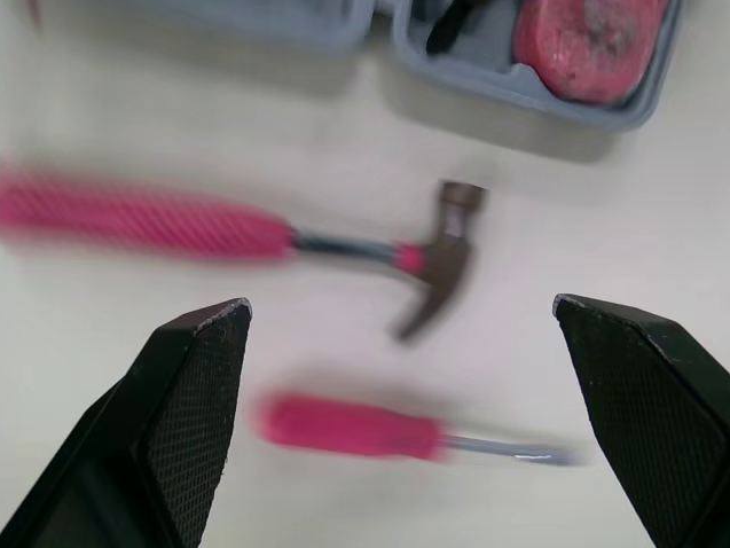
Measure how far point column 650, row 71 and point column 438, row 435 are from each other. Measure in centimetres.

About 17.3 cm.

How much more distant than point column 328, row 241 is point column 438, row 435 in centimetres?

About 2.8 cm.

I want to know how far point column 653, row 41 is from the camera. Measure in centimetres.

About 17.1 cm.

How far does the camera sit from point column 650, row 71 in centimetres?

About 17.4 cm.

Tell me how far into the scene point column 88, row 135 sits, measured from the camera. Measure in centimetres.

About 14.6 cm.

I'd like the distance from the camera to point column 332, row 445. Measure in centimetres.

About 18.1 cm.

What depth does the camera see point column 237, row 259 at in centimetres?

About 16.5 cm.

